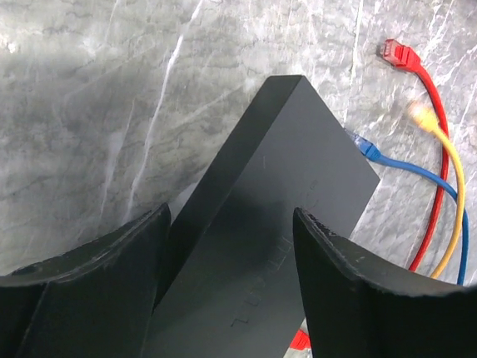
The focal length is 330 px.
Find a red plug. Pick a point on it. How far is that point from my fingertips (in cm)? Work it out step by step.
Where the fingertips would meet: at (228, 214), depth: about 14.9 cm
Red plug: at (401, 56), depth: about 22.5 cm
Forward = object depth - fingertip depth = 22.5 - 14.9 = 7.6 cm
Right of the fingertips: about 11.7 cm
Down from the fingertips: about -10.1 cm
Straight-line distance = sqrt(forward^2 + right^2 + down^2) = sqrt(7.6^2 + 11.7^2 + (-10.1)^2) = 17.2 cm
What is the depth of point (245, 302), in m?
0.163
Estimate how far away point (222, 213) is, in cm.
14.3
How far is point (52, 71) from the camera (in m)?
0.116
